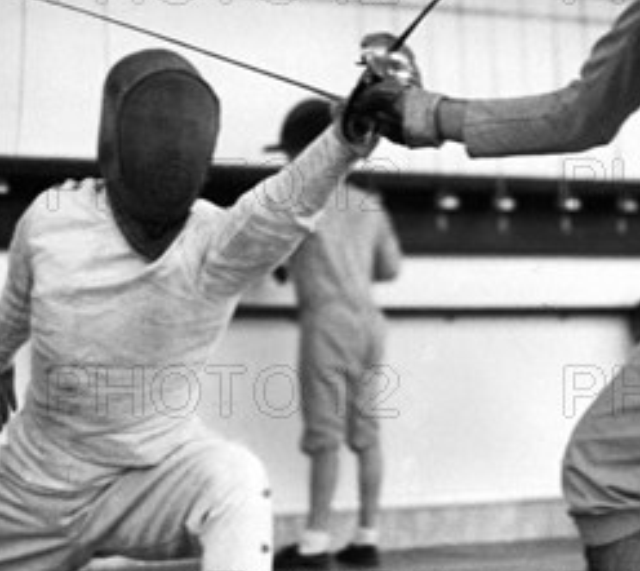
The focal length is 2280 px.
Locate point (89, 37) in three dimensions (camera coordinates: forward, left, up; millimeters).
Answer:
(7735, 785, 842)

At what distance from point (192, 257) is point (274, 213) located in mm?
297

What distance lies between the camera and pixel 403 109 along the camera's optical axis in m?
3.55

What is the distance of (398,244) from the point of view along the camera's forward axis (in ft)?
27.2

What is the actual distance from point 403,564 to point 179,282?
3746 mm

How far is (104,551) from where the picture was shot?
13.7ft

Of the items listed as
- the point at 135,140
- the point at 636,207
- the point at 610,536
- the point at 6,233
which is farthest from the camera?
the point at 636,207

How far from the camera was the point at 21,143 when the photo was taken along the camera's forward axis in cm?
757

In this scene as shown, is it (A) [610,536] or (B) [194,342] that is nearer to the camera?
(A) [610,536]

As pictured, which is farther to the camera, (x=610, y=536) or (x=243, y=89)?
(x=243, y=89)

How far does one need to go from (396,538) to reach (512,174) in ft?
4.74

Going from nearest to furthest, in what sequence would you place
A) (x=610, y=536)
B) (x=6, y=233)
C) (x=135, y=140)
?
(x=610, y=536)
(x=135, y=140)
(x=6, y=233)

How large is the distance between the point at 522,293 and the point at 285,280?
1.19m

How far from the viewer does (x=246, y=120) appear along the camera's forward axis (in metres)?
8.03

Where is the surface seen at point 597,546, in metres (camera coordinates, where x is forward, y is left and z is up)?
(3.28, -0.40, -0.37)

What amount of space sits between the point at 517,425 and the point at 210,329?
4.74 m

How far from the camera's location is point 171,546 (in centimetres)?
409

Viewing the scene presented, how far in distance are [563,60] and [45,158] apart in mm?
2370

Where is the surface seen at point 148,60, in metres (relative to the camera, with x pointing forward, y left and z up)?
(4.14, 0.31, 0.41)

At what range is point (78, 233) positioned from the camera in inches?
164

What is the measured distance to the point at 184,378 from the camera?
4109 mm

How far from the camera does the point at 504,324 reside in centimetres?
872

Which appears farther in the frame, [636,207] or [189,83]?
[636,207]
